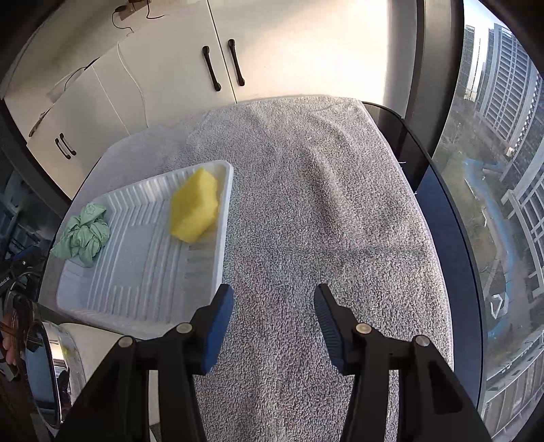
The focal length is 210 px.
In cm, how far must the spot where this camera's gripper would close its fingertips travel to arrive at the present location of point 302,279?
4.9

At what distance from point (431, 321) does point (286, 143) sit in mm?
275

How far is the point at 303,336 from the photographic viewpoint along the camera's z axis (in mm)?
148

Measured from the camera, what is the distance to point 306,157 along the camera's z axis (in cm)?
24.7

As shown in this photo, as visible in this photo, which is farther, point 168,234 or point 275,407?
point 168,234

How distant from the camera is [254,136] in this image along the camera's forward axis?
0.966 ft

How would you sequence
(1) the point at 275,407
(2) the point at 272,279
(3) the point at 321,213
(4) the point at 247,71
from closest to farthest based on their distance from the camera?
(1) the point at 275,407
(2) the point at 272,279
(3) the point at 321,213
(4) the point at 247,71

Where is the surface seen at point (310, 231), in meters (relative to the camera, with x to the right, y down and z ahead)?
(0.036, -0.004, 0.195)

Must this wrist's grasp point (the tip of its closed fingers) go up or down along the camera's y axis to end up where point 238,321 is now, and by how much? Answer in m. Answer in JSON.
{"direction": "down", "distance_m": 0.034}

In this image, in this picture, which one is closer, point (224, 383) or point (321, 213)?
point (224, 383)

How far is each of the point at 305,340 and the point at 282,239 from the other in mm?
93

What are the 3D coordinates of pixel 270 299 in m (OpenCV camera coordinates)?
(-0.002, 0.052, 0.168)

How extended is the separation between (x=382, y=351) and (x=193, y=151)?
1.124ft

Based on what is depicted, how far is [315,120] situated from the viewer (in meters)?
0.296

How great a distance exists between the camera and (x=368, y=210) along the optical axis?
0.198 meters

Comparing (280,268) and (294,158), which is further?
(294,158)

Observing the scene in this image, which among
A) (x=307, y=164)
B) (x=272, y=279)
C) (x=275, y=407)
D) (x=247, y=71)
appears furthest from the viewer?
(x=247, y=71)

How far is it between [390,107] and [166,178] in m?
0.557

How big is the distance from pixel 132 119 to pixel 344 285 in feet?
2.289

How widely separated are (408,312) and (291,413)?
0.125m

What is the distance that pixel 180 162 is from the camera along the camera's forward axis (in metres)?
0.293

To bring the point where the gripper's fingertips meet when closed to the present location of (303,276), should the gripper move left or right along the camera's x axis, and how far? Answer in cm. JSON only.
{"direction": "right", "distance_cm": 2.5}

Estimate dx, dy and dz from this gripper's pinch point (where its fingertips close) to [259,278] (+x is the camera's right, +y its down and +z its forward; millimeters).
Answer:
(-12, 0, 49)

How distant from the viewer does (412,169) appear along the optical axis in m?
0.234

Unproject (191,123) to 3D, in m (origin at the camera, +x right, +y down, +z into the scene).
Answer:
(-0.171, -0.238, 0.369)

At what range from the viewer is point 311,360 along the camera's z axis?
13.7 centimetres

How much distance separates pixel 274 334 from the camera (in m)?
0.152
